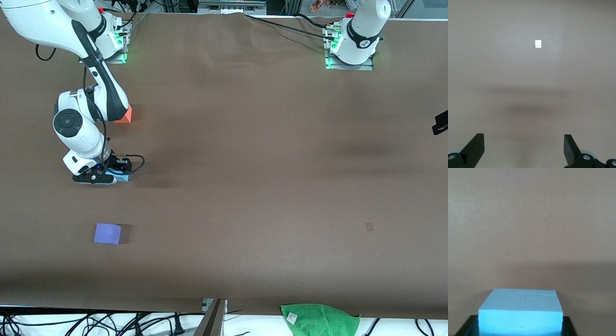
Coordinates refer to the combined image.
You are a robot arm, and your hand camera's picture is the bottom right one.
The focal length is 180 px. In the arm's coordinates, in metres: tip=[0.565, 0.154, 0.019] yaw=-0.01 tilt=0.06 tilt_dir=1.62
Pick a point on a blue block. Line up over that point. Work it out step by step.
Blue block: at (520, 325)
Spot straight below the gripper: (521, 323)
Offset right in the picture ≈ 0.002 m
Offset up in the picture ≈ 0.014 m
Picture right, in the arm's axes = (cos(yaw), sin(yaw)) = (cos(-0.01), sin(-0.01)) = (1.000, -0.010)
Picture up, in the arm's axes = (-sin(yaw), cos(yaw)) = (0.010, 1.000)
Move = offset right × picture right + offset up × picture up = 0.002 × (1.000, -0.010) + 0.014 × (0.010, 1.000) = (0.002, 0.014) m
Goal = tip + move = (0.565, 0.154) + (0.002, 0.014) = (0.567, 0.168) m
Length of the move = √(0.002² + 0.014²) = 0.014 m
Lined up already (within 0.02 m)? 0.014 < 0.02, so yes
